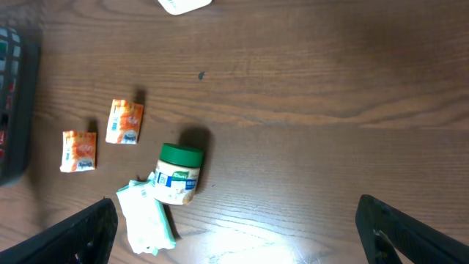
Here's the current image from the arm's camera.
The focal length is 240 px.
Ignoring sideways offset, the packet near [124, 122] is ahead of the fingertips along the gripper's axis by 30.1 cm.
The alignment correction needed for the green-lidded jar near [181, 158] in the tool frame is 7.6 cm left and 11.0 cm down.
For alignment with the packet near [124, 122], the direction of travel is left.
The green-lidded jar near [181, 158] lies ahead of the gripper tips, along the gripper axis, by 22.9 cm.
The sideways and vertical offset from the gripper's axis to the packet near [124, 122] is 18.5 cm left and 8.3 cm down.
